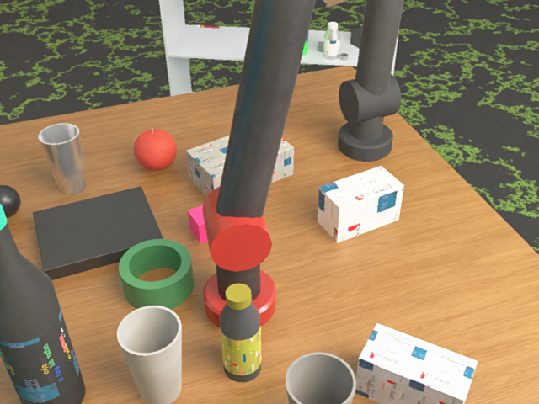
Question: The box at (x=411, y=370) and the cup at (x=64, y=156): which one is nearer to the camera? Answer in a sentence.
Answer: Between the box at (x=411, y=370) and the cup at (x=64, y=156), the one closer to the camera is the box.

Question: Could you tell me how far apart the box at (x=411, y=370) and the spot at pixel (x=277, y=25) really are? Answer in a sentence.
Answer: Measured in 3D, the distance from the box at (x=411, y=370) to the spot at pixel (x=277, y=25) is 418 mm.

Question: So which is further, the spot at pixel (x=430, y=29) or the spot at pixel (x=436, y=201)? Answer in a sentence.
Answer: Checking the spot at pixel (x=430, y=29) against the spot at pixel (x=436, y=201), the farther from the camera turns out to be the spot at pixel (x=430, y=29).

Question: Please estimate how far the cup at (x=64, y=156) lies from the spot at pixel (x=436, y=201). Answer in a sentence.
Answer: A straight line from the cup at (x=64, y=156) to the spot at pixel (x=436, y=201) would be 638 mm long.

